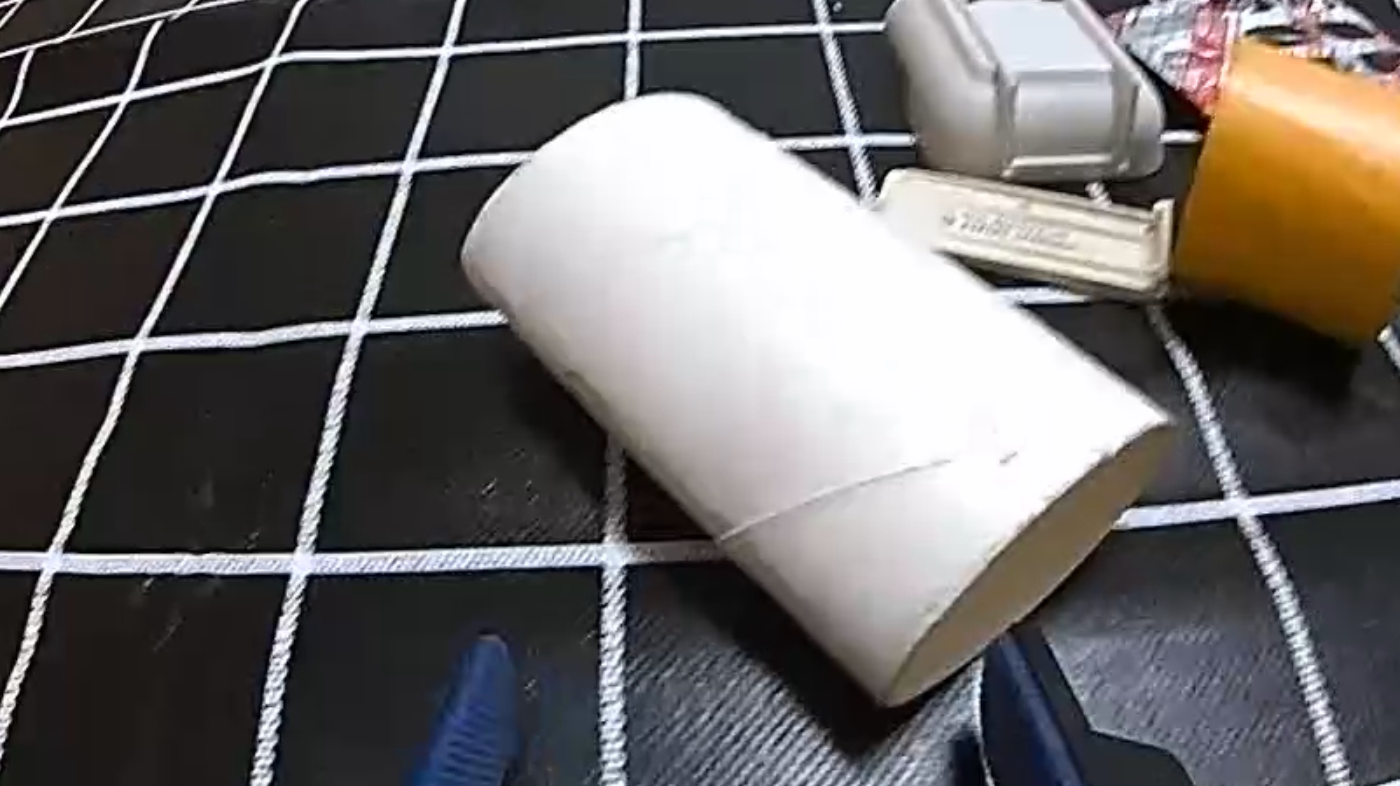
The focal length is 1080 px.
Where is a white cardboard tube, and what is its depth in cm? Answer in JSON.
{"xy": [890, 441], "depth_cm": 12.2}
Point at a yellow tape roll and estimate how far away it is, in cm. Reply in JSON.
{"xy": [1316, 165], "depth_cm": 15.4}
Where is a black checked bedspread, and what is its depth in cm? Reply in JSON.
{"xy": [123, 463], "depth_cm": 16.3}
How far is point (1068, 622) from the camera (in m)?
0.14
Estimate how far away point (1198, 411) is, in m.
0.17
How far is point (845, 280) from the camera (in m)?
0.14
